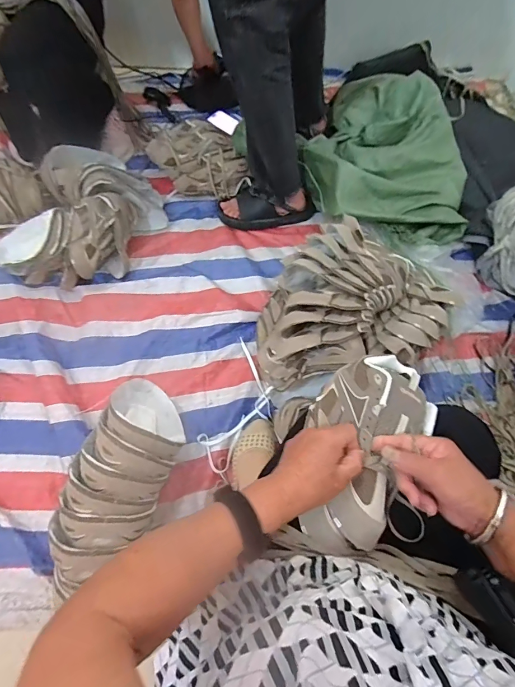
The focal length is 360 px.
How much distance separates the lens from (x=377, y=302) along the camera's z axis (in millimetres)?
779

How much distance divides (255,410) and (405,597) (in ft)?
1.90

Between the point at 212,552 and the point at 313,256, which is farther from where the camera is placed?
the point at 313,256

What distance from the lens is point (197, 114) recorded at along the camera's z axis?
4.357ft

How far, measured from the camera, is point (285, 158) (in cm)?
96.7

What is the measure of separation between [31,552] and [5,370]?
0.42m

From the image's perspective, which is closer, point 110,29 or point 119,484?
point 119,484

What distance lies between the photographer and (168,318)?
3.129ft

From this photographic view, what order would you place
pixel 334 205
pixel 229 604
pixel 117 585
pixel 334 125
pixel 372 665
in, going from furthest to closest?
pixel 334 125
pixel 334 205
pixel 229 604
pixel 117 585
pixel 372 665

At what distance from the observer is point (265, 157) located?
38.61 inches

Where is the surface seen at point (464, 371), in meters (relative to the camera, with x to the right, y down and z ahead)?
(0.539, 0.074, 0.933)

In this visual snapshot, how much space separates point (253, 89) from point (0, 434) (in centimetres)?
101.9

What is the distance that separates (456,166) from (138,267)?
985 millimetres

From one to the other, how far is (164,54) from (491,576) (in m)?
1.76

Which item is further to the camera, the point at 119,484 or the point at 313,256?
the point at 313,256

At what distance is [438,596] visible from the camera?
384 mm

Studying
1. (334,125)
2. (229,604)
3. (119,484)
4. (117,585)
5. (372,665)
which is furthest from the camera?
(334,125)

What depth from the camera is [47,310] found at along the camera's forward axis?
3.088ft

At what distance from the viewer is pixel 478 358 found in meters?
0.96

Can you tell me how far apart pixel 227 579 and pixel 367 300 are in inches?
22.92

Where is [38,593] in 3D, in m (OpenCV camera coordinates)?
(-0.433, 0.494, 0.708)

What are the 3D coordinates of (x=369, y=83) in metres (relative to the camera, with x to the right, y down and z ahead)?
(0.368, -0.856, 1.181)

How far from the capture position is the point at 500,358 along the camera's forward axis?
969 mm
